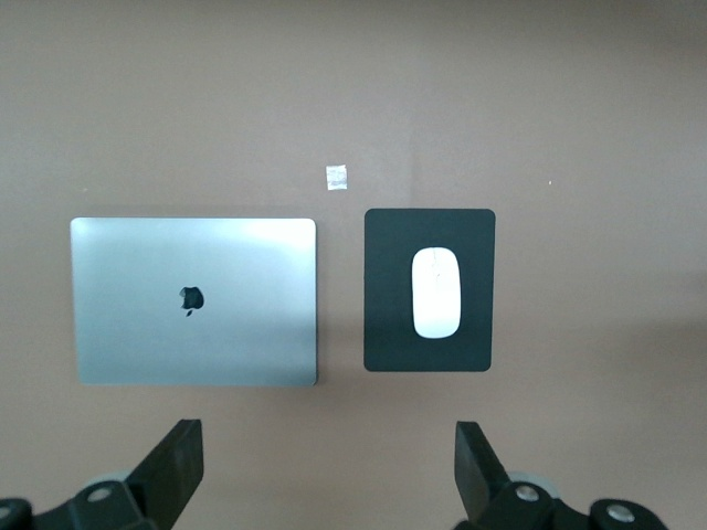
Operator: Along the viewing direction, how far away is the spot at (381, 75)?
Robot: 0.515 metres
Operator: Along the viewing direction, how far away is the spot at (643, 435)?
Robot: 0.555 metres
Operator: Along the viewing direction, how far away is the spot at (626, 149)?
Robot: 0.522 metres
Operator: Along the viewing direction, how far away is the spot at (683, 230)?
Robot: 0.531 metres
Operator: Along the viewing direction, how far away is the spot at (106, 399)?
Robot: 0.552 metres
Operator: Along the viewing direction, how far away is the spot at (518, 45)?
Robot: 0.511 metres
